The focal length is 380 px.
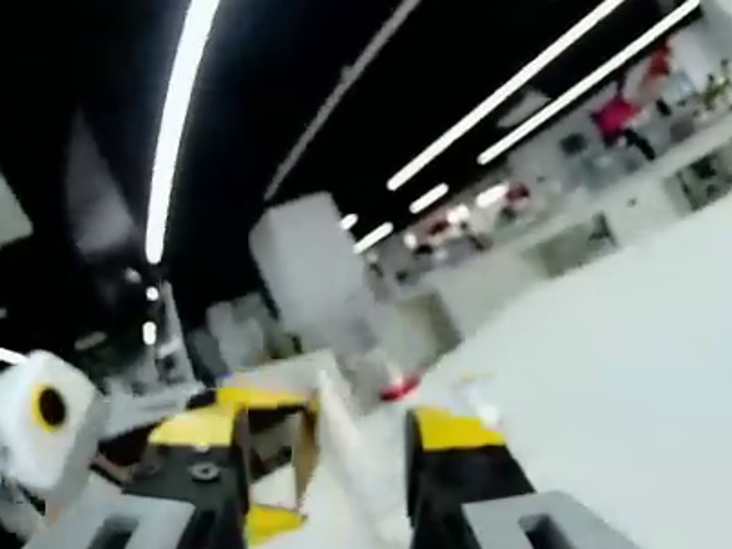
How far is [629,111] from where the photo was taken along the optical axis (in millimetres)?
3345

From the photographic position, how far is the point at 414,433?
0.100 metres

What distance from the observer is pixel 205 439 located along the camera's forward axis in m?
0.084

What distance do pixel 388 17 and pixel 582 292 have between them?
103.46 inches

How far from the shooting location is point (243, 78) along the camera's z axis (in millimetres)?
2715

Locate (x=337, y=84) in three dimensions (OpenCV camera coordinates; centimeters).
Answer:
(-22.0, -163.2, 302.5)

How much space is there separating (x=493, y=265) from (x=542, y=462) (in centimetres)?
254.9

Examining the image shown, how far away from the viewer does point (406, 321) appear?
3659 millimetres

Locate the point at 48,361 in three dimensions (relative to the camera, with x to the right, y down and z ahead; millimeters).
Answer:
(-173, 53, 156)

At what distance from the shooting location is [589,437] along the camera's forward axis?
0.295m

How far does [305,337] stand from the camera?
13.673 feet

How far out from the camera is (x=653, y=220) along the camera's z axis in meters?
1.692

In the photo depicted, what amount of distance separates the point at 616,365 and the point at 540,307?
0.471 m

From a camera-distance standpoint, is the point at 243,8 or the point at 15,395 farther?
the point at 243,8

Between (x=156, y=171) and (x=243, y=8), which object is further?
(x=156, y=171)

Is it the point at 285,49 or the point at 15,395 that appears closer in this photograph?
the point at 15,395

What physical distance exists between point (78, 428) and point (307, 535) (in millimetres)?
306

